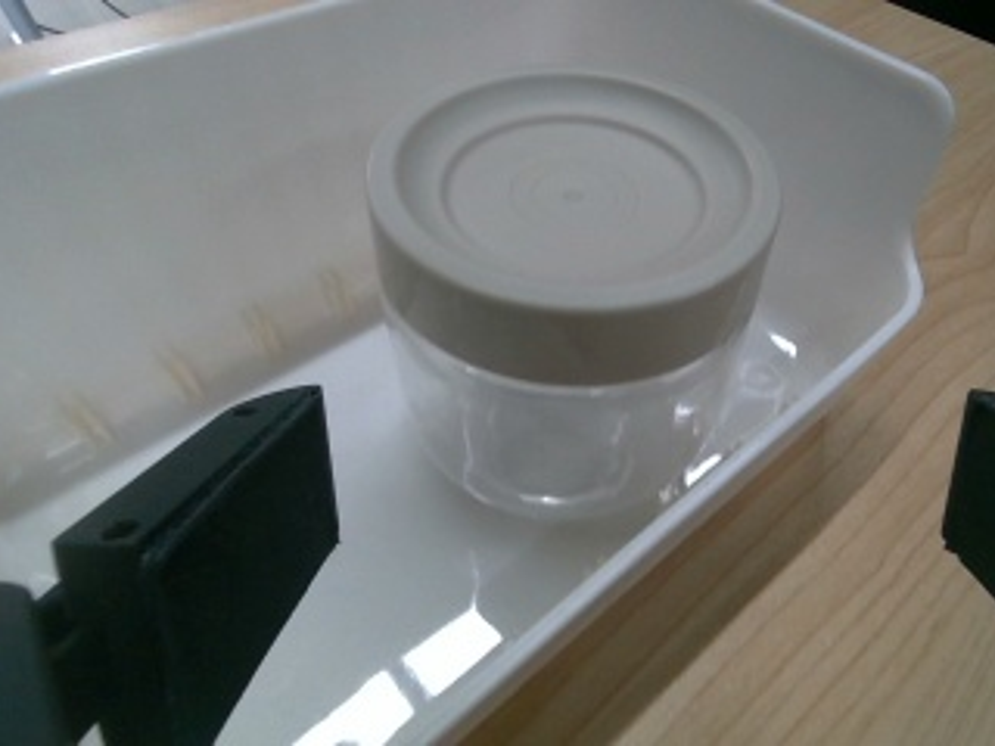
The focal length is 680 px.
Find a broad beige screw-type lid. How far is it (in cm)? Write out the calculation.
Pixel: (573, 188)
Opposite edges: (374, 228), (775, 228)
Size in pixels = 775 - 374 = 401 px
Physical size ≈ 7.2 cm
Depth = focal length × physical size / size in pixels = 680 × 7.2 / 401 = 12.2 cm
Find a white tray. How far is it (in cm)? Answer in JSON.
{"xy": [147, 281], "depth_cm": 17.2}
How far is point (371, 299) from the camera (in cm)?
21.7
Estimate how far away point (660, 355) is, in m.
0.119
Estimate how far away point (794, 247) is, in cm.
20.5
